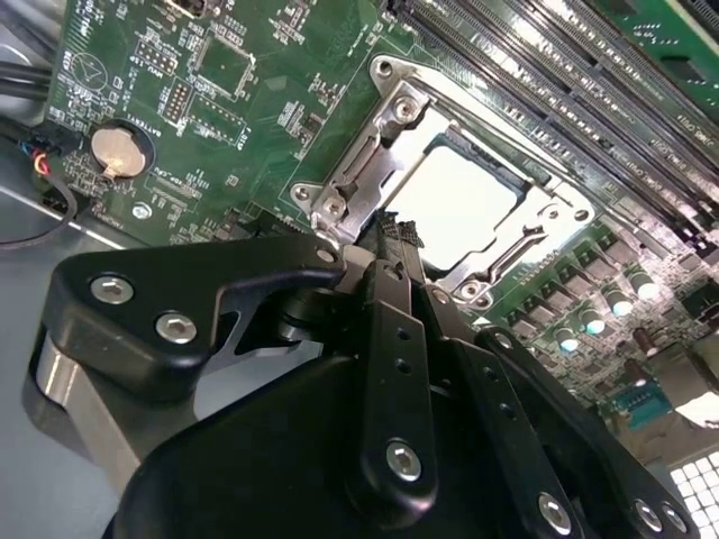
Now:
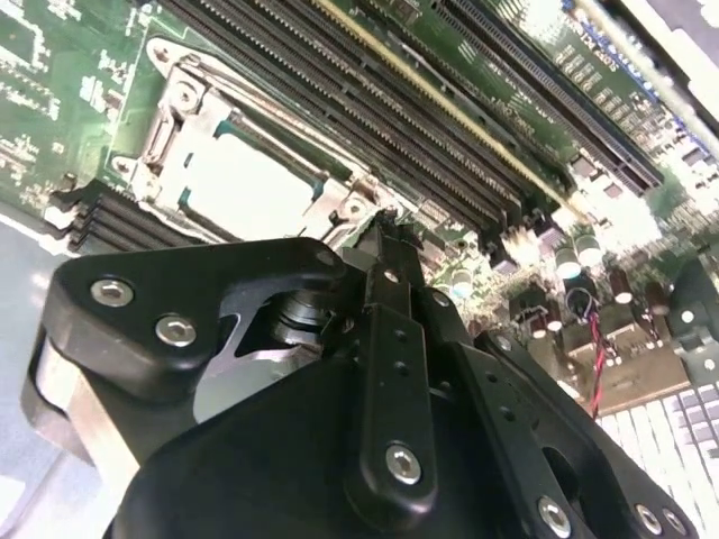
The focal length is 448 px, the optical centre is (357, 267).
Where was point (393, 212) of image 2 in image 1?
[584, 216]
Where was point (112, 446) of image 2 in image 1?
on the gripper
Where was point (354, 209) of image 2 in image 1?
[552, 215]
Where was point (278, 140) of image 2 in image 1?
[491, 150]
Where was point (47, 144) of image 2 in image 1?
[221, 177]
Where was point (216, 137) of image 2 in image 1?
[427, 151]
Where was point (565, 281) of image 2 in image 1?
out of view
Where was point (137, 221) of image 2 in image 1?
hidden
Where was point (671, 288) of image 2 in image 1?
out of view
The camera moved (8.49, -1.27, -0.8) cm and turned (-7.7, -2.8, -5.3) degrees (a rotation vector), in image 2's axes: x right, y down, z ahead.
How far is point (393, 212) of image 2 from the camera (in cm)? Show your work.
Same point in image 1: (584, 216)
Lens distortion: small
With the camera's turn undone = (584, 216) rotated by (7.7, 2.8, 5.3) degrees = (624, 175)
Disparity in x = 624 - 393 = 231 px
Pixels from centre = 624 - 357 = 267 px
Depth = (focal length * move right - pixels from centre * move ahead) / disparity = (448 * 8.49 - 267 * (-0.8)) / 231 = (3803.52 - (-213.6)) / 231 = 4017.12 / 231 = 17.4 cm
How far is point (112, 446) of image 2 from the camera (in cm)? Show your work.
Same point in image 1: it moves with the camera, so can't triangulate
Estimated depth ≈ 6.5 cm
